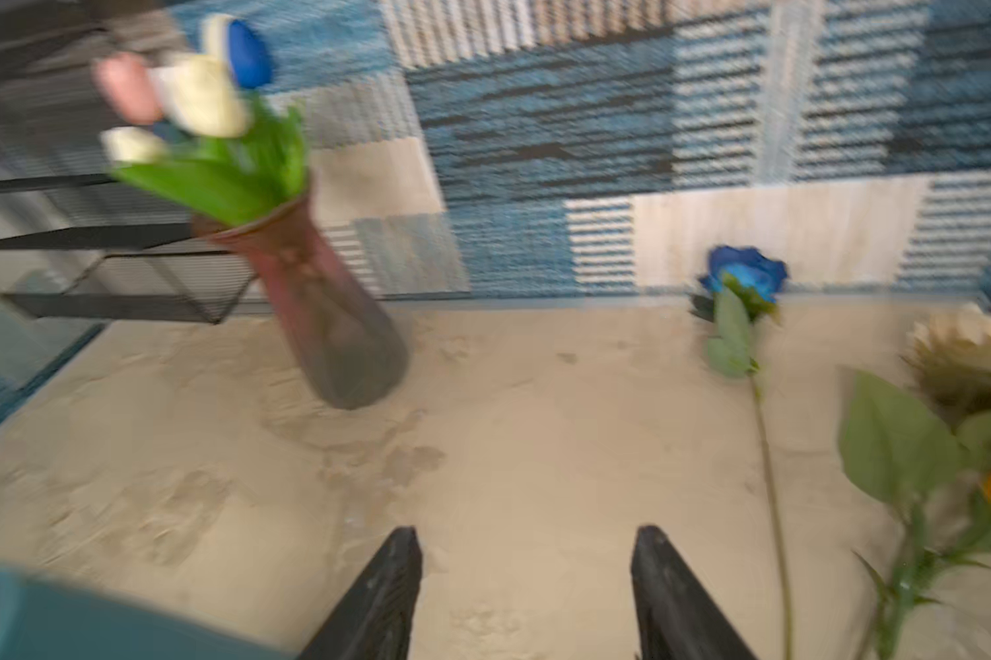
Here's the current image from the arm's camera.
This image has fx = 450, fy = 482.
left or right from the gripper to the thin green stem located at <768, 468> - right
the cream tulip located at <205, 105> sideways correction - left: 21.4 cm
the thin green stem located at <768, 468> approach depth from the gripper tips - 18.9 cm
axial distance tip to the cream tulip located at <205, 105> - 26.8 cm
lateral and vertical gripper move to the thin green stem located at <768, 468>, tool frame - right: 18.9 cm, down: 17.3 cm
